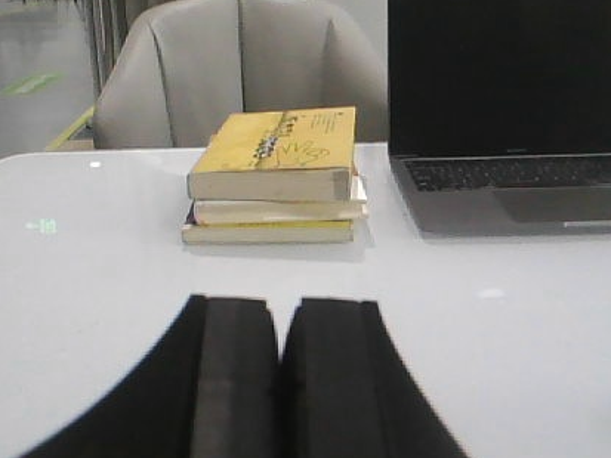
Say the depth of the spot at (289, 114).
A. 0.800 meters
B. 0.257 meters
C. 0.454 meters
A
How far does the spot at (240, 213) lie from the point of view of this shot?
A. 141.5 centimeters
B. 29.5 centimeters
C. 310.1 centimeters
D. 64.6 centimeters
D
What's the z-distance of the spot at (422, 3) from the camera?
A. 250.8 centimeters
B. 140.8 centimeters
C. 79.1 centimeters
C
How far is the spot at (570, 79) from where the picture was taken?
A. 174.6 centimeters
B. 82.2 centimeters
B
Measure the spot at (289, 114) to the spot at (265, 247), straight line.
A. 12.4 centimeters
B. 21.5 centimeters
B
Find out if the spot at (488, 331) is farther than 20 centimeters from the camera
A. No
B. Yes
B
